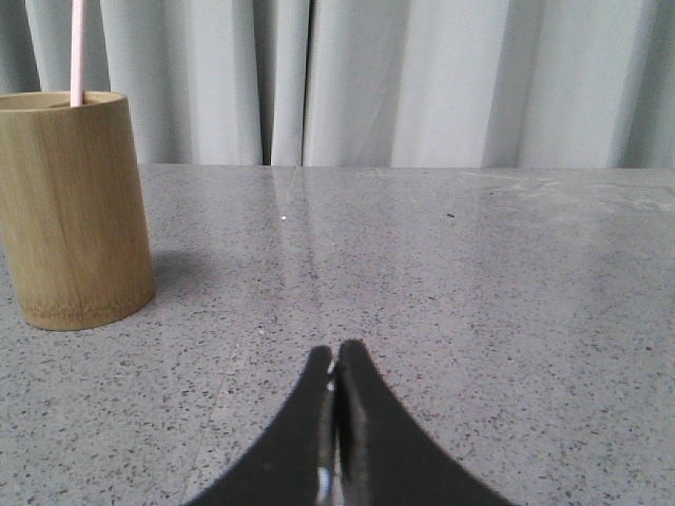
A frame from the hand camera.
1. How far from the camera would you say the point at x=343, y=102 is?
around 656 millimeters
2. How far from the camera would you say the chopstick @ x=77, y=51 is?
around 322 millimeters
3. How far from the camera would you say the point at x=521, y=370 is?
around 274 millimeters
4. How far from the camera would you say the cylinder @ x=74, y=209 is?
around 280 millimeters
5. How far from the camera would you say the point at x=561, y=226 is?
around 480 millimeters
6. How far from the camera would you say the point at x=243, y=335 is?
around 304 millimeters
